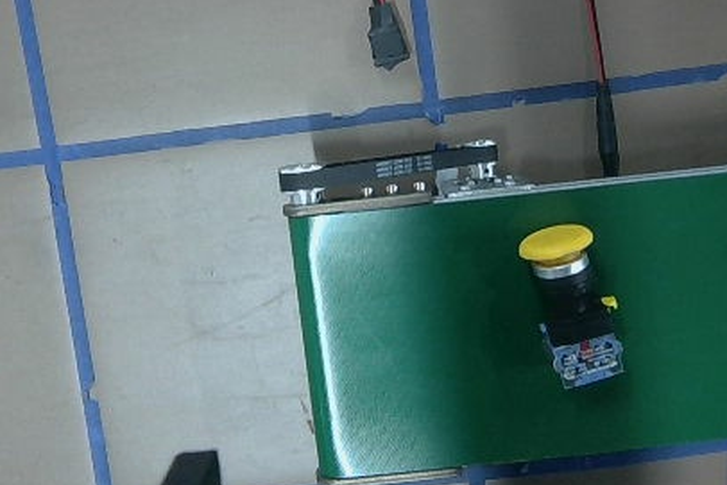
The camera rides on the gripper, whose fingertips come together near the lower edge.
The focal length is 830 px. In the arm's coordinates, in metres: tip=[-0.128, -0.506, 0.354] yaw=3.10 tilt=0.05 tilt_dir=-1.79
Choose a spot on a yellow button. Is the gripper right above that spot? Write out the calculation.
Yellow button: at (552, 246)
Where the gripper would land: (427, 240)
Error right in the picture ≈ 0.066 m
Error up in the picture ≈ -0.003 m
Picture right, in the arm's axes = (cos(yaw), sin(yaw)) = (cos(3.10), sin(3.10)) = (-0.999, 0.042)
Picture up, in the arm's axes = (-sin(yaw), cos(yaw)) = (-0.042, -0.999)
Move = error right × picture right + error up × picture up = 0.066 × (-0.999, 0.042) + (-0.003) × (-0.042, -0.999) = (-0.066, 0.006) m
New position = tip + move = (-0.128, -0.506) + (-0.066, 0.006) = (-0.194, -0.500) m
Distance to move = √((-0.066)² + 0.006²) = 0.066 m
Lined up (within 0.02 m)? 0.066 ≥ 0.02, so no
